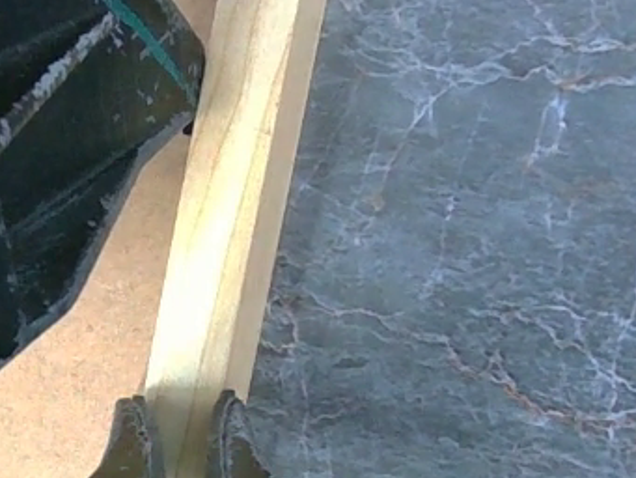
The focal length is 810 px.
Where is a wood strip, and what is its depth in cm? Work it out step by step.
Location: (230, 260)
Edges: (161, 303), (261, 323)
Size in the image = √((261 − 161)² + (323 − 303)²) = 102 px
Real size ≈ 2.0 cm
Distance from the camera = focal length × real size ÷ size in the image = 810 × 2.0 ÷ 102 = 15.9 cm
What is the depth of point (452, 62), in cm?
14.1
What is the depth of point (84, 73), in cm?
11.2
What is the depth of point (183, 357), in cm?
14.6
